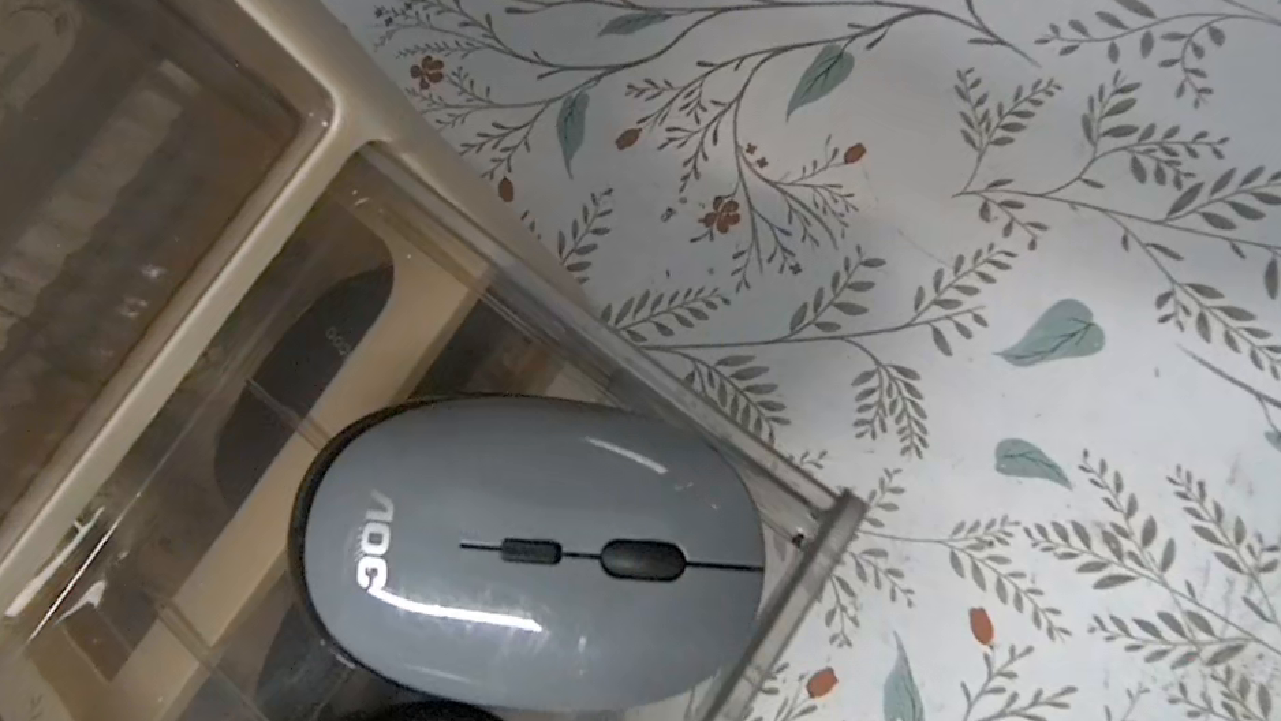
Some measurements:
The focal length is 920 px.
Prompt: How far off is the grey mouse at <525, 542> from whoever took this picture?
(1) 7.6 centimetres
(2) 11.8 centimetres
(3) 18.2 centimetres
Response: (3) 18.2 centimetres

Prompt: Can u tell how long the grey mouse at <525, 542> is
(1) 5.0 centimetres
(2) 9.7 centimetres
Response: (2) 9.7 centimetres

